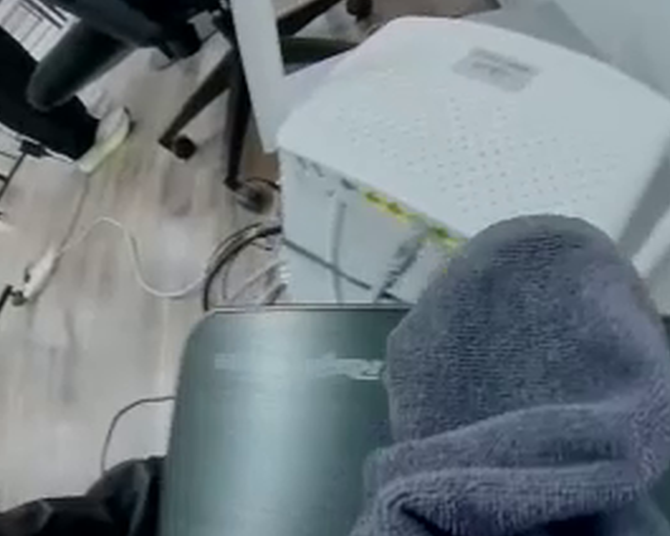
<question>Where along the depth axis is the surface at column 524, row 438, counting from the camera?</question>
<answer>73 millimeters</answer>
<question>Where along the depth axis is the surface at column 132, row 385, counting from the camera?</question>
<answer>855 millimeters</answer>
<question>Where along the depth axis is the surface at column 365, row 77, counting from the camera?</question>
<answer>210 millimeters</answer>
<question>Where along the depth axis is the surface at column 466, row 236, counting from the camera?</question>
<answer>146 millimeters</answer>
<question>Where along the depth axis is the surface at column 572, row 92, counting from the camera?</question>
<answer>154 millimeters</answer>
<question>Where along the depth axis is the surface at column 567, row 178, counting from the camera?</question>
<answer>138 millimeters</answer>
